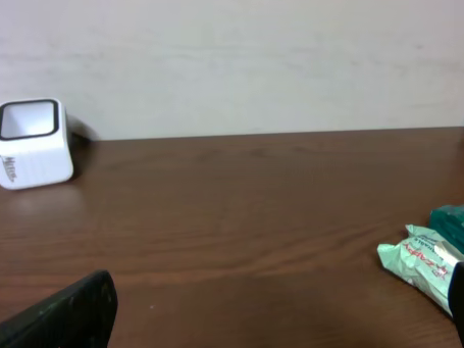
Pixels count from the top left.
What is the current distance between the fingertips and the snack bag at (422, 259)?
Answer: 25.7 centimetres
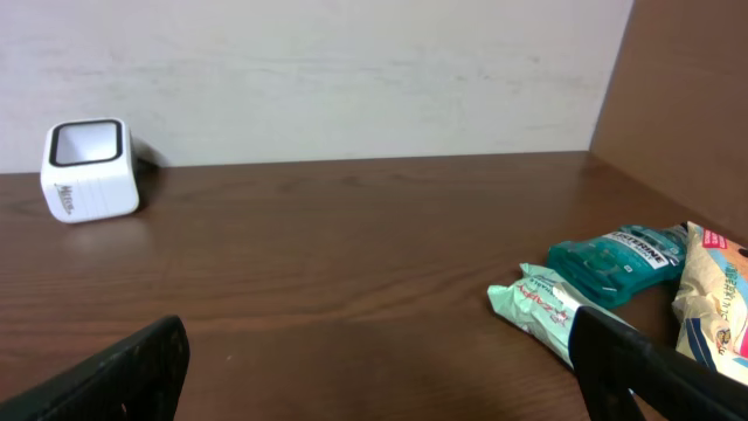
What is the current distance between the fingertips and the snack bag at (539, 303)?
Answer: 25.7 centimetres
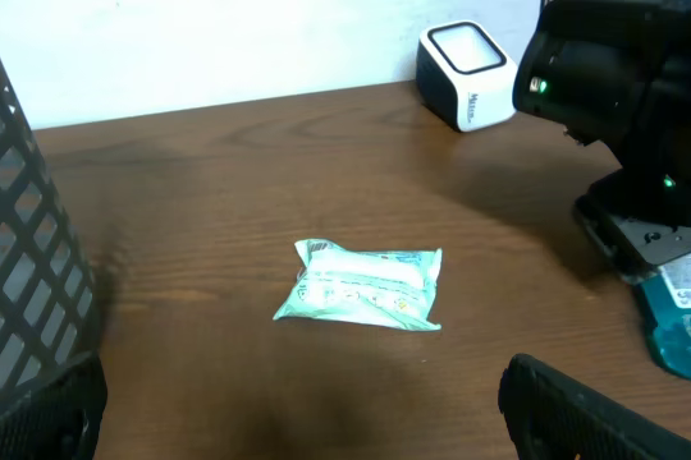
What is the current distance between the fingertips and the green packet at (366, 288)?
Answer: 23.0 centimetres
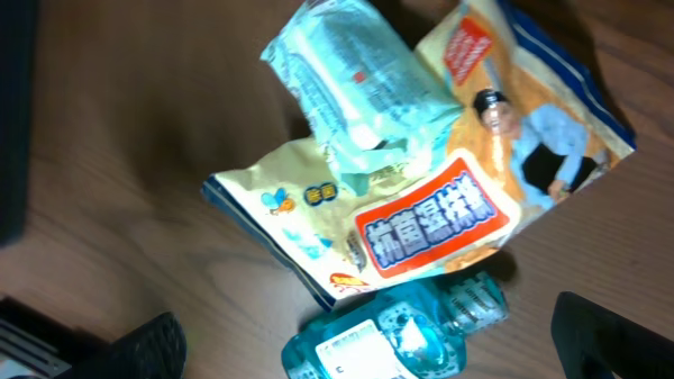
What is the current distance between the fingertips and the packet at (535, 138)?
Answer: 13.3 centimetres
